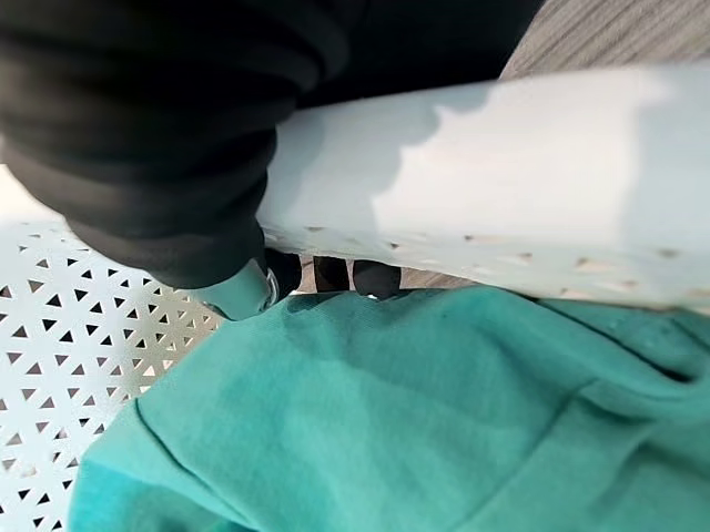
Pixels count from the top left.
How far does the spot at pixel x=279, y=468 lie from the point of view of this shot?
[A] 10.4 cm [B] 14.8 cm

A

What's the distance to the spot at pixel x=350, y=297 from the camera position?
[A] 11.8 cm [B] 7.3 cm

A

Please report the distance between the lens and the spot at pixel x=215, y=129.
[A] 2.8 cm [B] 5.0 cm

B

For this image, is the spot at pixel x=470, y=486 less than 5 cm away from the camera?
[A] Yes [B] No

B

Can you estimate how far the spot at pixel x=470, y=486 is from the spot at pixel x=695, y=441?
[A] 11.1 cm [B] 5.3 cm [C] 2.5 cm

B

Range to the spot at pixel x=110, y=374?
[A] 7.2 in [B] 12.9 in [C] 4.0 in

A

